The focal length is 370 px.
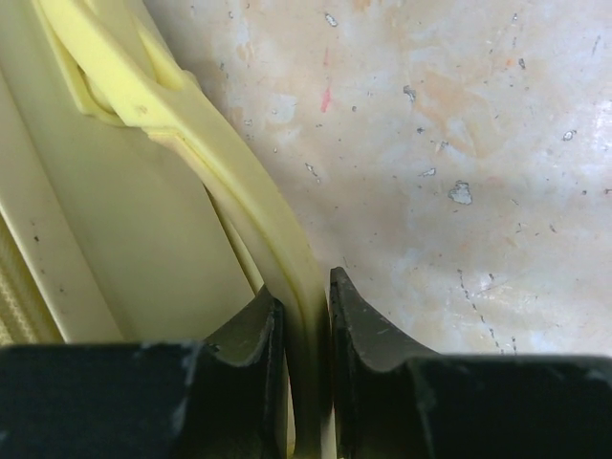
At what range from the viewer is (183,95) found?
0.317 feet

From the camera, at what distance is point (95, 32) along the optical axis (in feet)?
0.309

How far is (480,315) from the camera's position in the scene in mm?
158

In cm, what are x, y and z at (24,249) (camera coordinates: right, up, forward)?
(-6.7, -0.4, 8.6)

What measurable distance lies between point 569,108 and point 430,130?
45 mm

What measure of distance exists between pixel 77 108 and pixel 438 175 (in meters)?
0.124

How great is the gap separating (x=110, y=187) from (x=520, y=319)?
15.8cm

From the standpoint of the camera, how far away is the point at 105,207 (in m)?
0.105

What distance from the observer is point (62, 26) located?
0.318ft

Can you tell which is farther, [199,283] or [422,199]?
[422,199]

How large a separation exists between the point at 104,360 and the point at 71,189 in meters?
0.082

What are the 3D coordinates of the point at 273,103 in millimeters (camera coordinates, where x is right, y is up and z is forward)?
(-17, 57, 169)

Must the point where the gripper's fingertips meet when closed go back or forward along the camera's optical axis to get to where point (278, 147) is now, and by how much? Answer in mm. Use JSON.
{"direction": "forward", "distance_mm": 26}

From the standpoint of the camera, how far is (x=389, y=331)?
0.086 meters

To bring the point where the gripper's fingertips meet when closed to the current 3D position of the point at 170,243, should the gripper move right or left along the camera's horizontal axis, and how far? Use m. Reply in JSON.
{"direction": "left", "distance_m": 0.046}

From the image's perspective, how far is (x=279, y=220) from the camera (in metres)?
0.099

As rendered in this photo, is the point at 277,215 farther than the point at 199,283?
No

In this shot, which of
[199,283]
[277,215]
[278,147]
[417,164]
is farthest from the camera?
[278,147]

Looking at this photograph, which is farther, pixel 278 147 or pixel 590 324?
pixel 278 147

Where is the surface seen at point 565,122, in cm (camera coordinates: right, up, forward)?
(8.5, 3.6, 12.3)

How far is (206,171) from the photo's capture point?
0.301 ft

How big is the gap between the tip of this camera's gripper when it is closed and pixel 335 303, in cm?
4.4

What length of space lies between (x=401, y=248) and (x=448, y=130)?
0.053 m

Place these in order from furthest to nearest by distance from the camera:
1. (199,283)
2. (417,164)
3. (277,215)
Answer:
(417,164) > (199,283) > (277,215)

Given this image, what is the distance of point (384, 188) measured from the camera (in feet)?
0.521

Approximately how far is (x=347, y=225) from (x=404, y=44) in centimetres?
7.7

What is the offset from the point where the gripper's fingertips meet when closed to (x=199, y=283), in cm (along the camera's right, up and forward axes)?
(-3.9, 0.1, -2.3)
